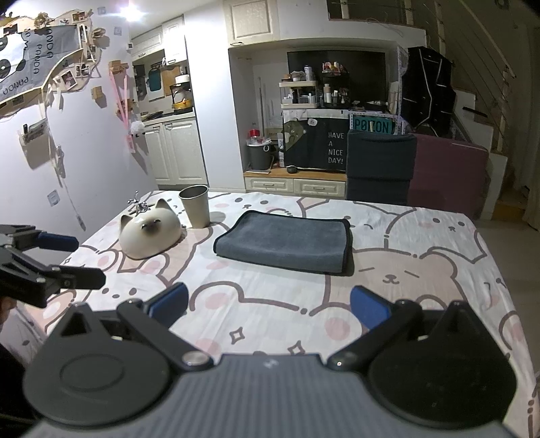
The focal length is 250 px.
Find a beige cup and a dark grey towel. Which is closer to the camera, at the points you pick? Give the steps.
Beige cup: pixel (199, 209), depth ≈ 65.4 cm
Dark grey towel: pixel (297, 244), depth ≈ 57.0 cm
Comparison: 57.0 < 65.4
Answer: dark grey towel
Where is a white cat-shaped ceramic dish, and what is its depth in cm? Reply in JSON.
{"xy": [149, 233], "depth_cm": 56.9}
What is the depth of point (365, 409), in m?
0.038
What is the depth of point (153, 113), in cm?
264.4
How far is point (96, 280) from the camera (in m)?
0.172
